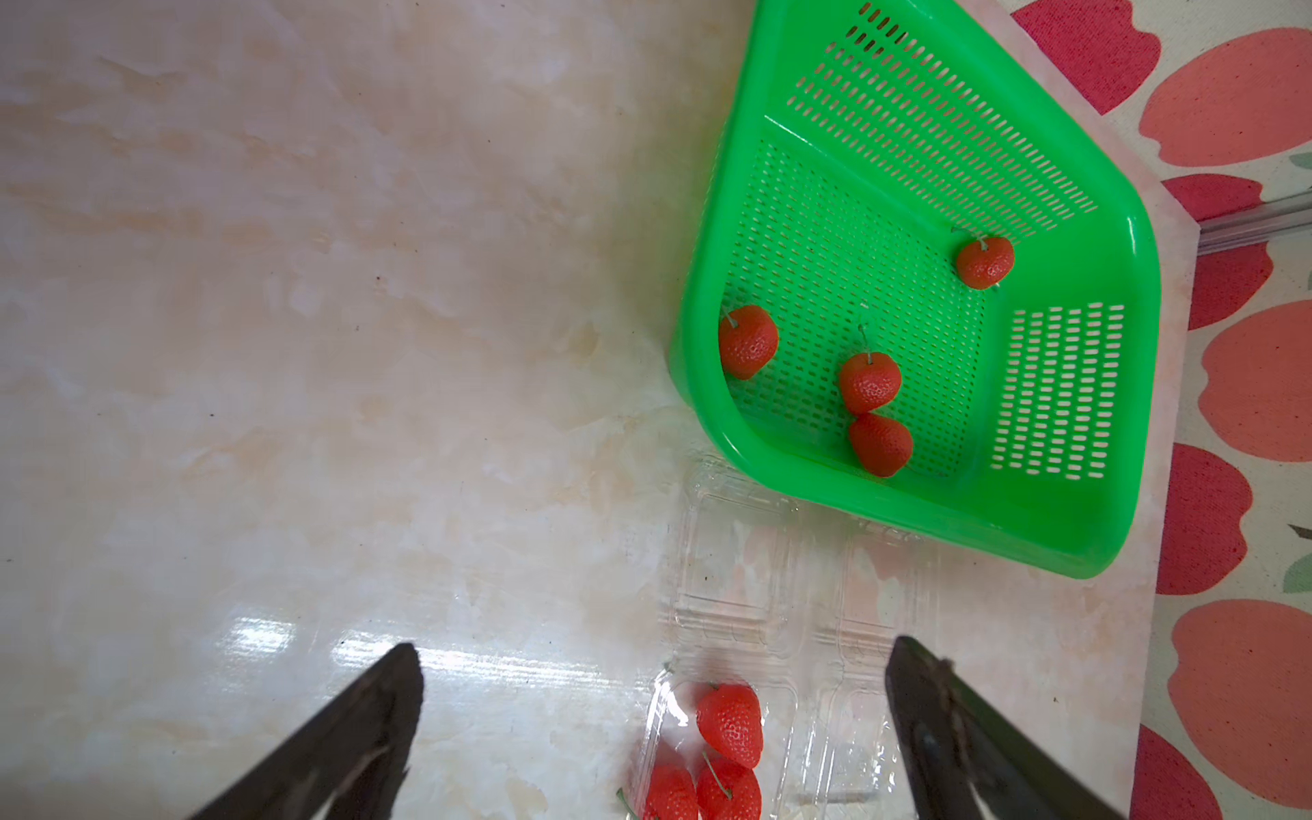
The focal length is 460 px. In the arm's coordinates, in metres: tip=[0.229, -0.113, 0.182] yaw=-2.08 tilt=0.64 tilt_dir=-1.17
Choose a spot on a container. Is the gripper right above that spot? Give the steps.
Container: at (795, 585)
Spot straight below the gripper: (519, 509)
Error right in the picture ≈ 0.189 m
Error up in the picture ≈ -0.065 m
Picture right, in the arm's axes = (cos(yaw), sin(yaw)) = (cos(-2.08), sin(-2.08)) = (-0.487, -0.873)
Picture up, in the arm's axes = (-sin(yaw), cos(yaw)) = (0.873, -0.487)
Move = error right * picture right + error up * picture up = 0.189 * (-0.487, -0.873) + (-0.065) * (0.873, -0.487) = (-0.149, -0.133) m
Goal = tip + move = (0.229, -0.113) + (-0.149, -0.133) = (0.080, -0.246) m
Distance to move = sqrt((-0.149)^2 + (-0.133)^2) = 0.200 m
Lined up (within 0.02 m)? 0.200 >= 0.02, so no
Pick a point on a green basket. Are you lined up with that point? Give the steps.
Green basket: at (899, 141)
Spot straight below the gripper: (519, 509)
Error right in the picture ≈ 0.243 m
Error up in the picture ≈ 0.221 m
Picture right, in the arm's axes = (cos(yaw), sin(yaw)) = (cos(-2.08), sin(-2.08)) = (-0.487, -0.873)
Picture up, in the arm's axes = (-sin(yaw), cos(yaw)) = (0.873, -0.487)
Move = error right * picture right + error up * picture up = 0.243 * (-0.487, -0.873) + 0.221 * (0.873, -0.487) = (0.075, -0.320) m
Goal = tip + move = (0.229, -0.113) + (0.075, -0.320) = (0.304, -0.433) m
Distance to move = sqrt(0.075^2 + (-0.320)^2) = 0.329 m
Lined up (within 0.02 m)? 0.329 >= 0.02, so no
